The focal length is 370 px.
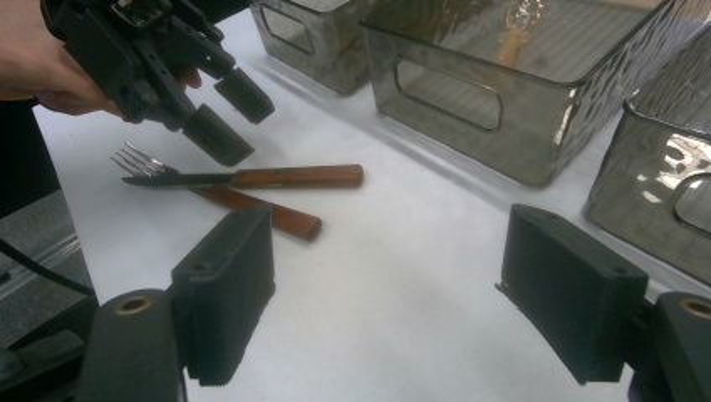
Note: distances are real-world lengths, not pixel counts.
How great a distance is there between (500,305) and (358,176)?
0.394ft

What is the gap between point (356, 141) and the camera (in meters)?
0.29

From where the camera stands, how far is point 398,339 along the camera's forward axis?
0.18 meters

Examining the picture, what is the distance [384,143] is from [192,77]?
0.15 metres

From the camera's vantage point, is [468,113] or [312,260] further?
[468,113]

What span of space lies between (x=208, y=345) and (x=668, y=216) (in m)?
0.20

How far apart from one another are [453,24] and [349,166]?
0.17 meters

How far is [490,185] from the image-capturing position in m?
0.24

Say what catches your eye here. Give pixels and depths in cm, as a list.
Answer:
- fork (208, 195): 26.8 cm
- knife (252, 178): 26.9 cm

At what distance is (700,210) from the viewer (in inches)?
6.08

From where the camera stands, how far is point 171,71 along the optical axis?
0.832 ft

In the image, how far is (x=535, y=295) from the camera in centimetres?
8.6

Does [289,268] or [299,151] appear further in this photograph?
[299,151]

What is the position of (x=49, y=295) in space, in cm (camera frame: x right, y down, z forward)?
(-91.2, 28.2, 107.9)

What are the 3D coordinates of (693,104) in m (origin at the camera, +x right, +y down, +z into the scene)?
(0.231, -0.066, 0.247)

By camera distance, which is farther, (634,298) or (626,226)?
(626,226)

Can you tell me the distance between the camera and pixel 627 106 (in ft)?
0.51

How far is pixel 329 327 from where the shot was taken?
19.5cm
